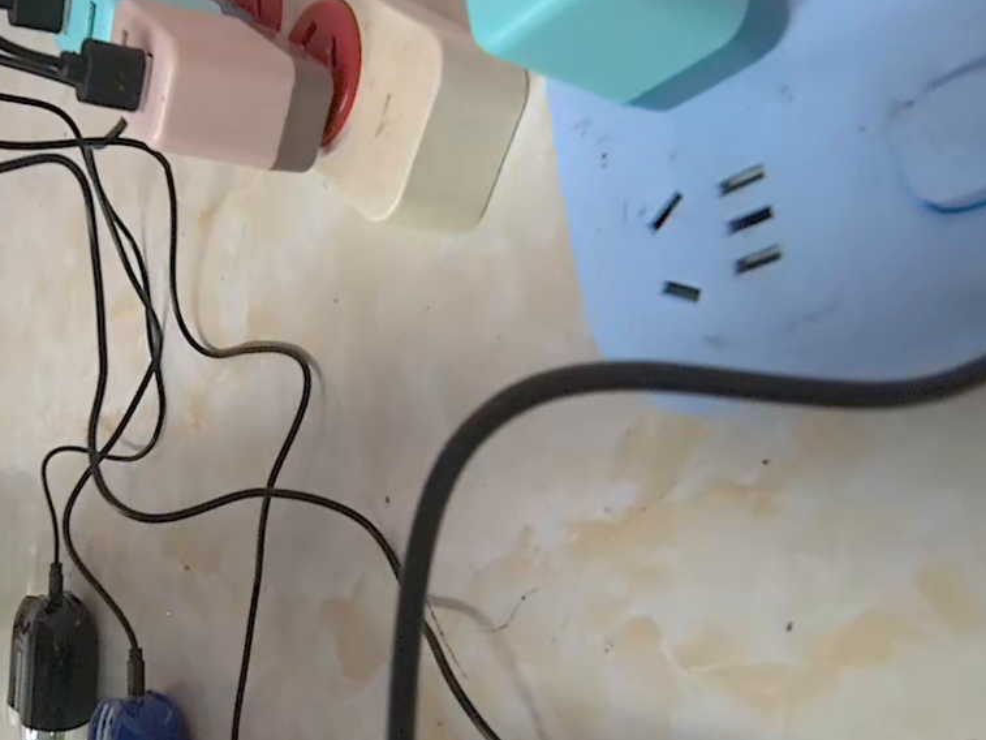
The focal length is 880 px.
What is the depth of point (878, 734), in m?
0.16
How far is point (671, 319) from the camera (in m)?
0.15
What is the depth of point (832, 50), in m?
0.13
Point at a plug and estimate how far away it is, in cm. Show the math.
Position in the image: (232, 91)
Endpoints: (146, 73), (329, 108)
Size in pixels = √((329 - 146)² + (108 - 73)²) = 186 px
True size ≈ 4.6 cm
Depth = focal length · true size / size in pixels = 880 · 4.6 / 186 = 21.8 cm
